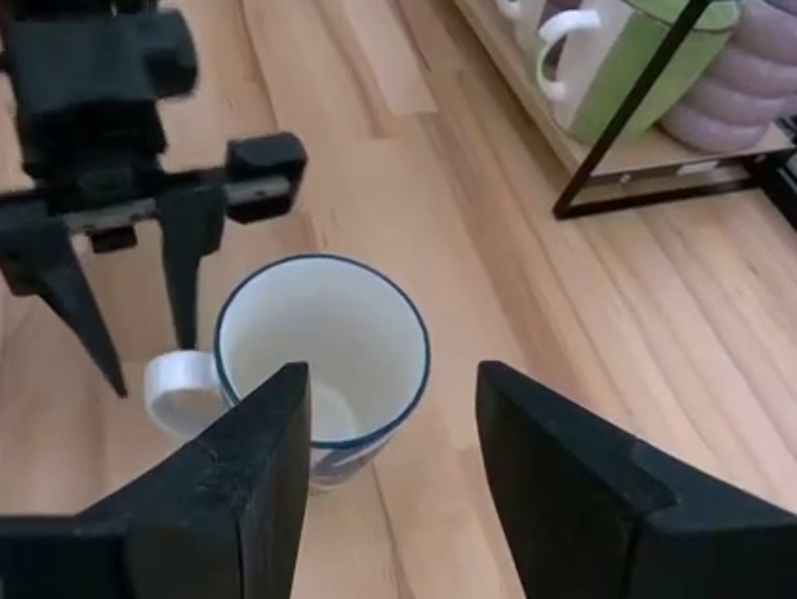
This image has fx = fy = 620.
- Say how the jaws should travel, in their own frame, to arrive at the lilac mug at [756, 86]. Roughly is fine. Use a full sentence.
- The gripper should go 0.26 metres right, 0.03 metres up and 0.32 metres forward.
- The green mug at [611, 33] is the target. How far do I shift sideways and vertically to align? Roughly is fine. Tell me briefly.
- The offset is 0.15 metres right and 0.06 metres up.
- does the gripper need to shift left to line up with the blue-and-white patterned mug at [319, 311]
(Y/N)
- Y
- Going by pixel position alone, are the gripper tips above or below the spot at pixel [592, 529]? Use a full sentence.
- In the photo, the gripper tips are above the spot at pixel [592, 529].
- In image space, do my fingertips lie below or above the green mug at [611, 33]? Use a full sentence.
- In the camera image, the fingertips are below the green mug at [611, 33].
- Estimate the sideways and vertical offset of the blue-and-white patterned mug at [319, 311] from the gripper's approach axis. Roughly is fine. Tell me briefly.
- It's 0.02 metres left and 0.06 metres down.
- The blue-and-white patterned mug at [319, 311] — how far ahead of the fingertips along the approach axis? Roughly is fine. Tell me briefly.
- Approximately 0.16 metres.
